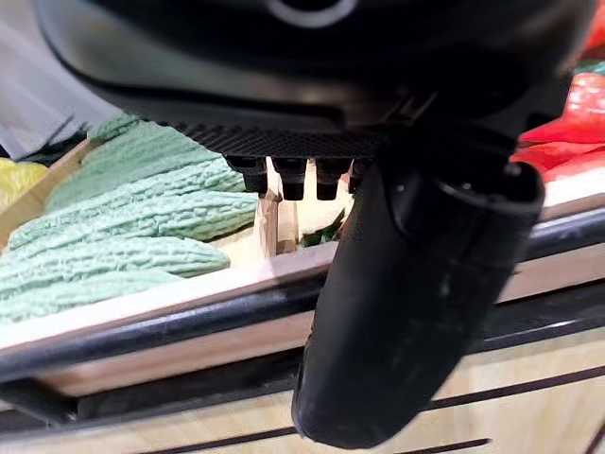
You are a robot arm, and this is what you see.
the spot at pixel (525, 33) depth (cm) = 4
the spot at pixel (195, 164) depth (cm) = 32
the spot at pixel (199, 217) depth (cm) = 25
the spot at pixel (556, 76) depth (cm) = 5
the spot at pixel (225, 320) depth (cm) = 15
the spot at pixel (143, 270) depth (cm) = 21
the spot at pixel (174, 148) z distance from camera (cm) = 37
